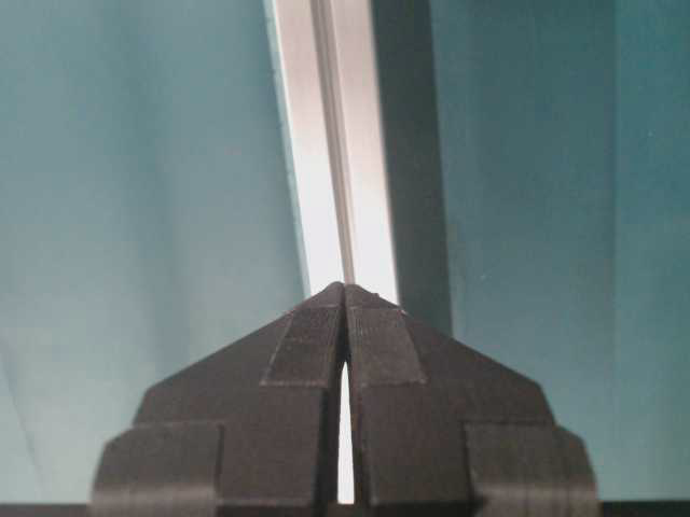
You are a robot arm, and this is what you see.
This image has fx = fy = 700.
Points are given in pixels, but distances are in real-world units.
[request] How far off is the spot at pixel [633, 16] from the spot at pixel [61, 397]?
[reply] 281 mm
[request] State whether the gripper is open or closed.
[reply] Closed, or very nearly so
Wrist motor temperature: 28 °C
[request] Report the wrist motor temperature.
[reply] 28 °C
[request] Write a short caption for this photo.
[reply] Dark gripper before a pale metallic strip
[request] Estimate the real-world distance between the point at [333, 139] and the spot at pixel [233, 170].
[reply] 66 mm
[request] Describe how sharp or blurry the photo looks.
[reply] Slightly blurry and soft
